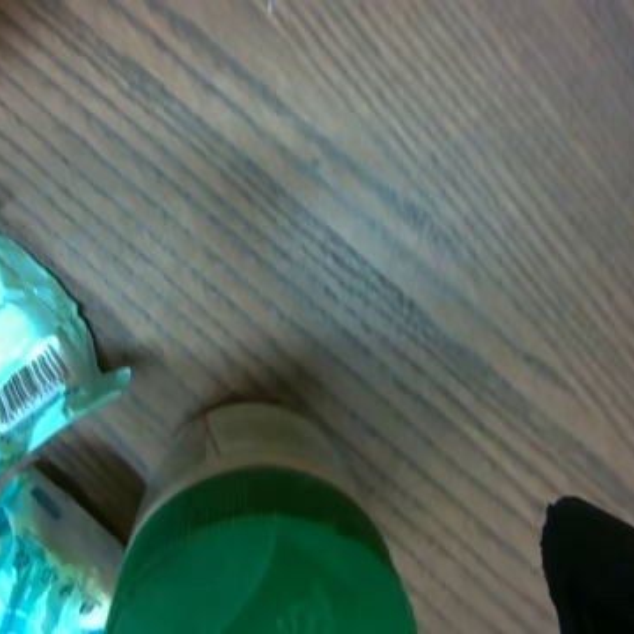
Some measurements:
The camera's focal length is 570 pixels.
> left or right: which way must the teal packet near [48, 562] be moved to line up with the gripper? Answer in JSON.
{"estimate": "right"}
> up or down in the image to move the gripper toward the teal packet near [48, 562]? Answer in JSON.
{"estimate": "down"}
